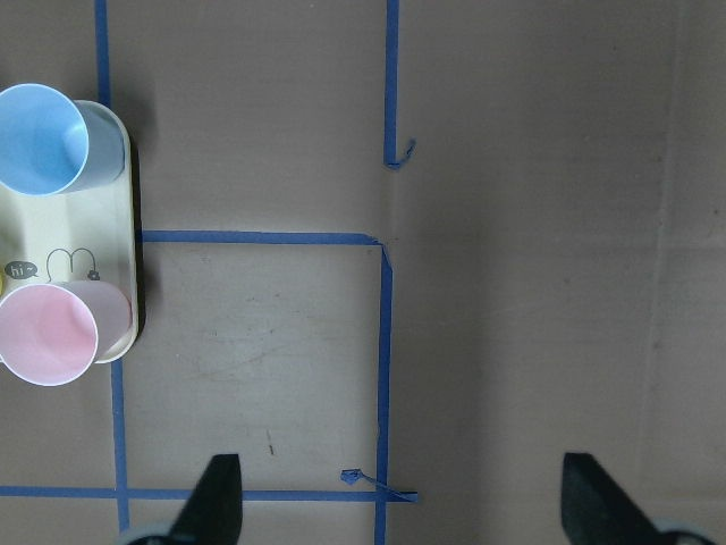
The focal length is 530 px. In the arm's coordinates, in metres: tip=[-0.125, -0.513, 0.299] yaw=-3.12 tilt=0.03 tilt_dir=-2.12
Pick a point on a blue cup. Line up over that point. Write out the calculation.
Blue cup: at (41, 137)
Spot straight below the gripper: (376, 309)
Error right in the picture ≈ -0.266 m
Error up in the picture ≈ 0.150 m
Picture right, in the arm's axes = (cos(yaw), sin(yaw)) = (cos(-3.12), sin(-3.12)) = (-1.000, -0.022)
Picture up, in the arm's axes = (-sin(yaw), cos(yaw)) = (0.022, -1.000)
Move = error right · picture right + error up · picture up = -0.266 · (-1.000, -0.022) + 0.150 · (0.022, -1.000) = (0.269, -0.144) m
Target = tip + move = (-0.125, -0.513) + (0.269, -0.144) = (0.144, -0.657) m
Length of the move = √(0.269² + (-0.144)²) = 0.305 m
Lined up to begin with (within 0.02 m)? 0.305 ≥ 0.02, so no
